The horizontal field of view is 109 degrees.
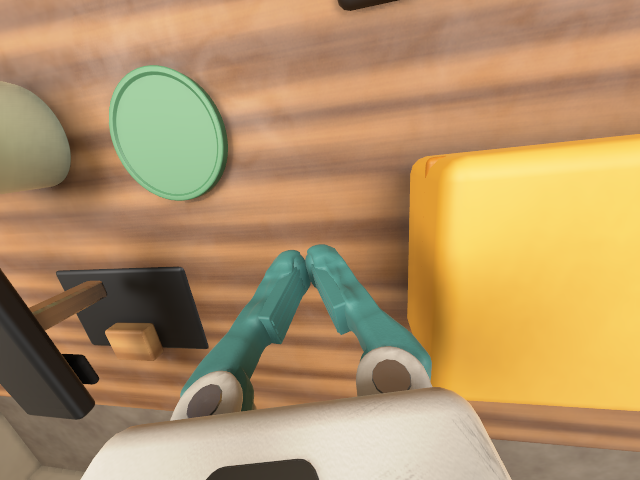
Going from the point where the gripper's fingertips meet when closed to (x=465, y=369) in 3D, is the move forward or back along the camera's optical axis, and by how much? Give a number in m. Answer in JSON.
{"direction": "forward", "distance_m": 0.021}

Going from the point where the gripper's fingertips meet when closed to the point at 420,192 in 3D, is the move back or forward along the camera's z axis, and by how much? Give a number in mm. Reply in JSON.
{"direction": "forward", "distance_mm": 33}

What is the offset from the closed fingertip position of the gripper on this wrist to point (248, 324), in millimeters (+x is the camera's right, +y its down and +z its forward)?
(-20, 19, -37)

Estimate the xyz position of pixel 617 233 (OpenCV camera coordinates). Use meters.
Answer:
(0.137, -0.003, 0.106)

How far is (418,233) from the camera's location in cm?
16.6

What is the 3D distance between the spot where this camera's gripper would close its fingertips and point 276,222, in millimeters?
130

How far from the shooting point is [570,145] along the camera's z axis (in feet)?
0.349

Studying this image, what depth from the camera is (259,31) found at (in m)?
0.189

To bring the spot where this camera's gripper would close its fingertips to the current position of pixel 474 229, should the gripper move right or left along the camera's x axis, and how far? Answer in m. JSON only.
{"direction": "right", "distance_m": 0.083}

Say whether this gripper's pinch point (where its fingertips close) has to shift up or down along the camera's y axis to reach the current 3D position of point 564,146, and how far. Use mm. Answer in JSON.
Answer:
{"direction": "up", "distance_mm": 55}

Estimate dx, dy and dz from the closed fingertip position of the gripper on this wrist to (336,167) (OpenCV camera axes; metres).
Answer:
(0.021, -0.080, 0.093)

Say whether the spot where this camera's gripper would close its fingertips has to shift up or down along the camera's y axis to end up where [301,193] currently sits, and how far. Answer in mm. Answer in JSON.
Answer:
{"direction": "up", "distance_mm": 58}

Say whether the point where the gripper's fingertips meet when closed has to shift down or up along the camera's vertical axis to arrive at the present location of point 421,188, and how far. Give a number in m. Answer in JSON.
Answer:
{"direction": "up", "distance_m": 0.046}

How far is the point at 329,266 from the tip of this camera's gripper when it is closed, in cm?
2.3

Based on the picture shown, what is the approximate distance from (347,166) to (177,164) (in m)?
0.167

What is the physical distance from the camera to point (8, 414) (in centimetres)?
205.9

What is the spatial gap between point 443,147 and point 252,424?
224 mm

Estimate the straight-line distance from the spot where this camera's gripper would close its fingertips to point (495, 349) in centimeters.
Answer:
12.1

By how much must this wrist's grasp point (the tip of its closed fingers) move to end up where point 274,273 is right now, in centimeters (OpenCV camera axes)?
(-1.5, 0.3, -1.6)

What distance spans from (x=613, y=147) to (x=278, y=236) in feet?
0.749
